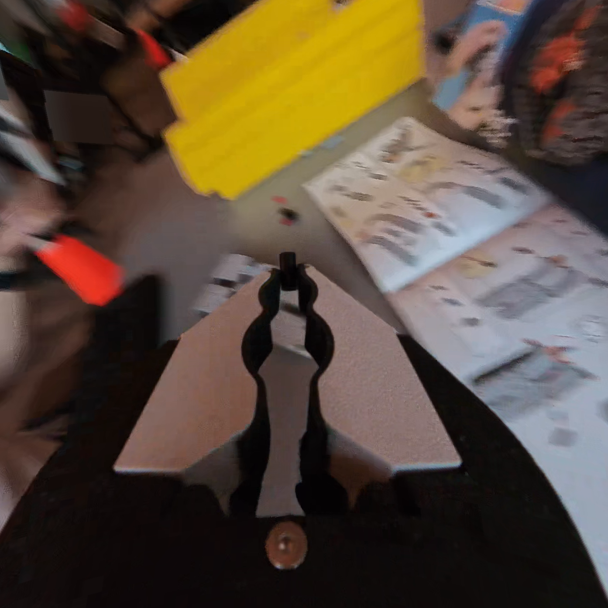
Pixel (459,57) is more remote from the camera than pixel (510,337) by 2.6 inches.
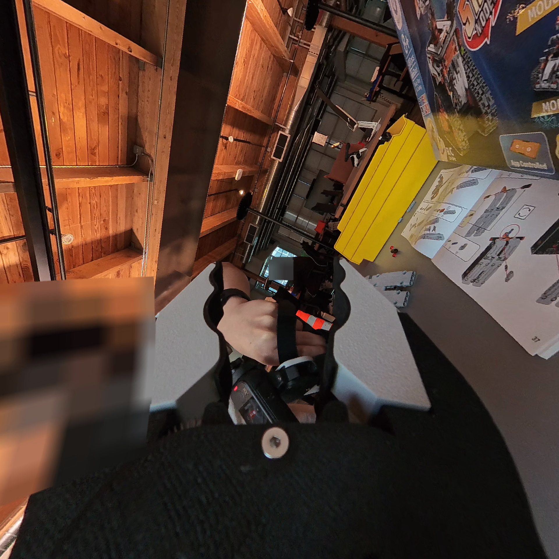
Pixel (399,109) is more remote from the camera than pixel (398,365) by 192.0 inches.
